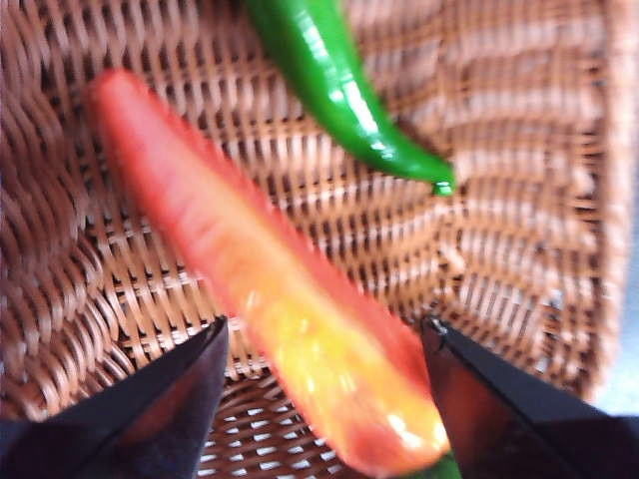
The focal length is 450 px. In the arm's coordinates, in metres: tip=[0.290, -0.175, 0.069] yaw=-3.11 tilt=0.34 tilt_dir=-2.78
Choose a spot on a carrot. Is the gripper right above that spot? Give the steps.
Carrot: at (270, 299)
Spot straight below the gripper: (330, 349)
Gap right in the image ~ -0.016 m
Gap up in the image ~ 0.015 m
Image right, in the arm's axes = (cos(yaw), sin(yaw)) = (cos(-3.11), sin(-3.11)) = (-1.000, -0.032)
Image up, in the arm's axes = (-sin(yaw), cos(yaw)) = (0.032, -1.000)
Move = gap right * image right + gap up * image up = -0.016 * (-1.000, -0.032) + 0.015 * (0.032, -1.000) = (0.016, -0.014) m
Goal = tip + move = (0.290, -0.175) + (0.016, -0.014) = (0.306, -0.189) m
Distance to move = sqrt(0.016**2 + (-0.014)**2) = 0.021 m
Lined up (within 0.02 m)? 0.021 >= 0.02, so no
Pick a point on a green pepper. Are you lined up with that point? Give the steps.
Green pepper: at (339, 90)
Spot straight below the gripper: (330, 349)
Gap right in the image ~ 0.014 m
Gap up in the image ~ 0.070 m
Image right, in the arm's axes = (cos(yaw), sin(yaw)) = (cos(-3.11), sin(-3.11)) = (-1.000, -0.032)
Image up, in the arm's axes = (-sin(yaw), cos(yaw)) = (0.032, -1.000)
Move = gap right * image right + gap up * image up = 0.014 * (-1.000, -0.032) + 0.070 * (0.032, -1.000) = (-0.012, -0.070) m
Goal = tip + move = (0.290, -0.175) + (-0.012, -0.070) = (0.278, -0.245) m
Distance to move = sqrt((-0.012)**2 + (-0.070)**2) = 0.071 m
Lined up (within 0.02 m)? 0.071 >= 0.02, so no
